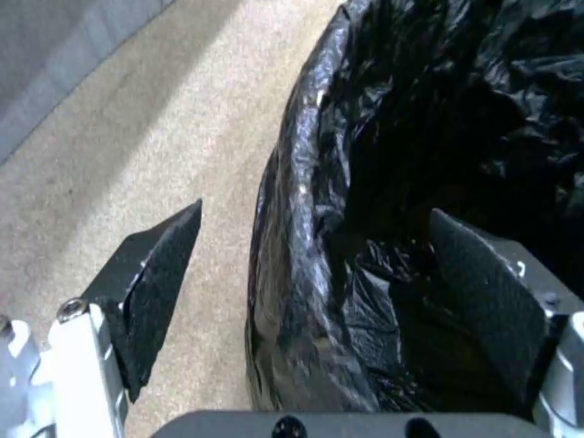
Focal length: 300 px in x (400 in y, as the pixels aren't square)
| the spot at column 137, row 117 observed depth | 43.1 cm |
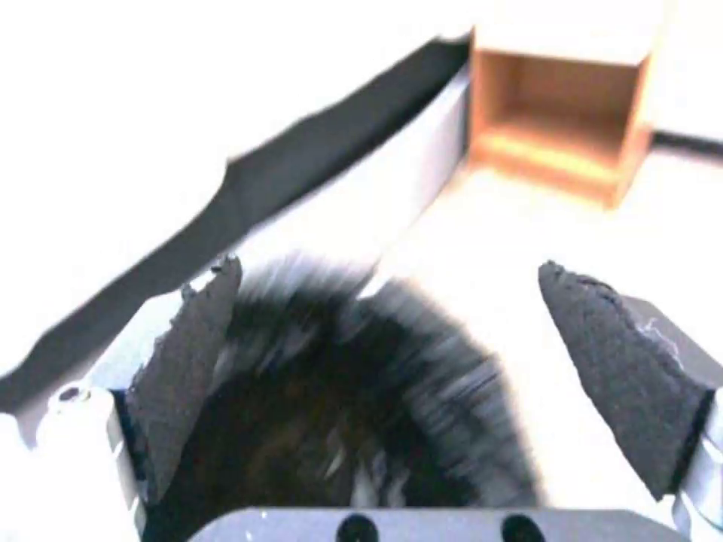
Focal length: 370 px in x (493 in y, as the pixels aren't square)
| the spot at column 432, row 138 observed depth | 94.9 cm |
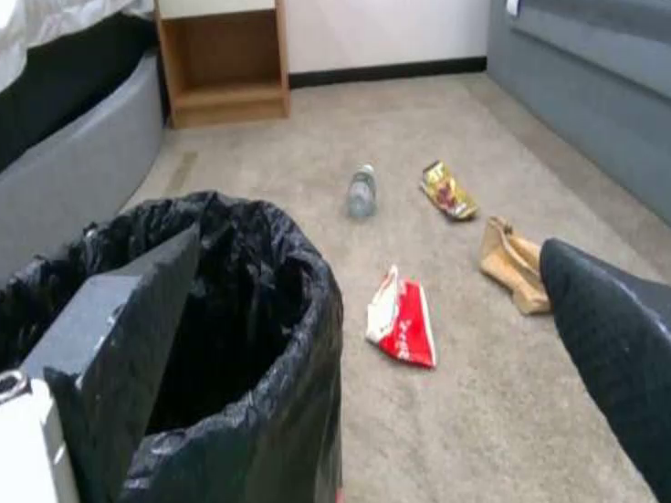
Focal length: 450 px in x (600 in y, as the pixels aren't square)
| the spot at column 134, row 400 observed depth | 10.6 cm |
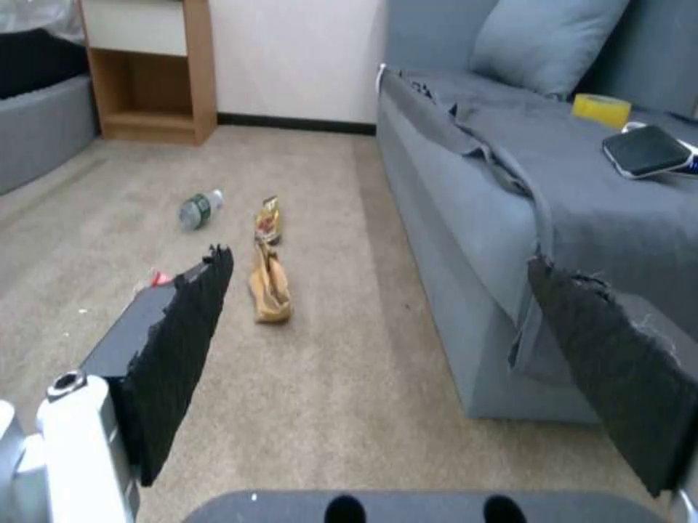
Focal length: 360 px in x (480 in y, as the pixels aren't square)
| the spot at column 440, row 44 observed depth | 158.5 cm |
